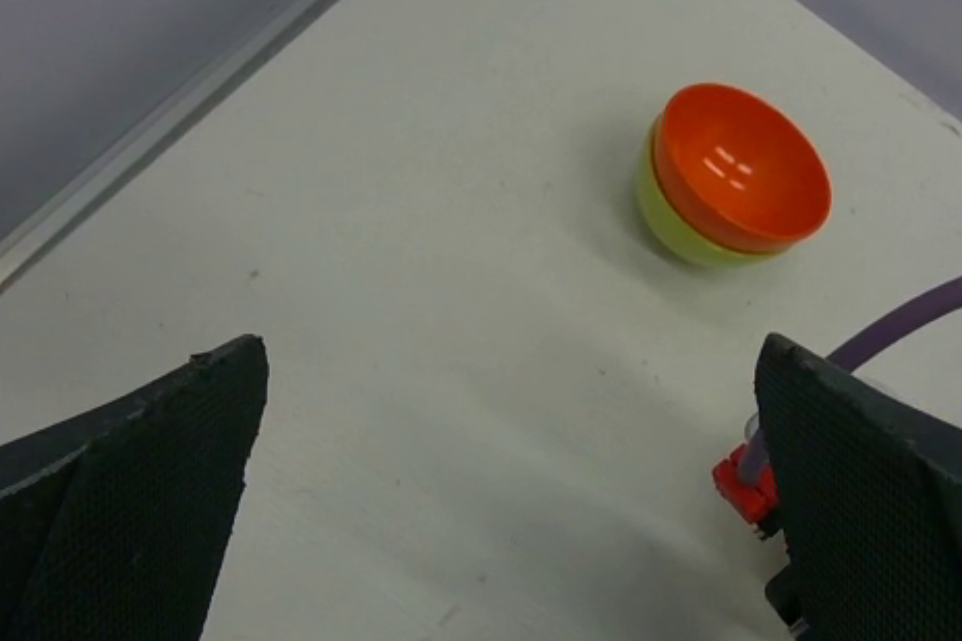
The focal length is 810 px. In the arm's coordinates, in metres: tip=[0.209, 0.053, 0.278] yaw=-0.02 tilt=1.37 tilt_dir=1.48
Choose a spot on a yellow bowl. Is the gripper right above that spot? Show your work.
Yellow bowl: at (664, 223)
Spot straight below the gripper: (335, 589)
Offset right in the image ≈ 0.158 m
Offset up in the image ≈ 0.197 m
Image right, in the arm's axes = (cos(yaw), sin(yaw)) = (cos(-0.02), sin(-0.02)) = (1.000, -0.020)
Image up, in the arm's axes = (-sin(yaw), cos(yaw)) = (0.020, 1.000)
Move = offset right × image right + offset up × image up = 0.158 × (1.000, -0.020) + 0.197 × (0.020, 1.000) = (0.162, 0.194) m
New position = tip + move = (0.209, 0.053) + (0.162, 0.194) = (0.371, 0.247) m
Length of the move = √(0.162² + 0.194²) = 0.253 m
Lined up (within 0.02 m)? 0.253 ≥ 0.02, so no
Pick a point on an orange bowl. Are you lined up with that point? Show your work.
Orange bowl: at (737, 166)
Spot straight below the gripper: (335, 589)
Offset right in the image ≈ 0.210 m
Offset up in the image ≈ 0.246 m
Image right, in the arm's axes = (cos(yaw), sin(yaw)) = (cos(-0.02), sin(-0.02)) = (1.000, -0.020)
Image up, in the arm's axes = (-sin(yaw), cos(yaw)) = (0.020, 1.000)
Move = offset right × image right + offset up × image up = 0.210 × (1.000, -0.020) + 0.246 × (0.020, 1.000) = (0.215, 0.242) m
New position = tip + move = (0.209, 0.053) + (0.215, 0.242) = (0.424, 0.295) m
Length of the move = √(0.215² + 0.242²) = 0.324 m
Lined up (within 0.02 m)? 0.324 ≥ 0.02, so no
